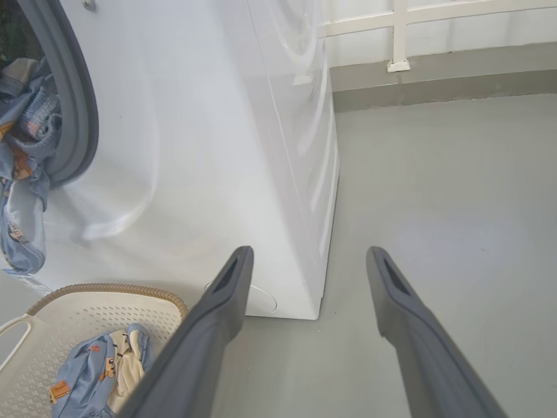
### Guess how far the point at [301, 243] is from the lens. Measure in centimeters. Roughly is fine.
It's roughly 33 centimeters from the lens.

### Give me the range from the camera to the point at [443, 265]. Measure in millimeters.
It's about 450 millimeters away.

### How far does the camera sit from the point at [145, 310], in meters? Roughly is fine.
That's 0.44 meters.

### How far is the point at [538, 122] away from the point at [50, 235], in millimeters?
The distance is about 1024 millimeters.

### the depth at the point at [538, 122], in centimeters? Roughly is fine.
Roughly 65 centimeters.

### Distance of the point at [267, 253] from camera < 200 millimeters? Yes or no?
no

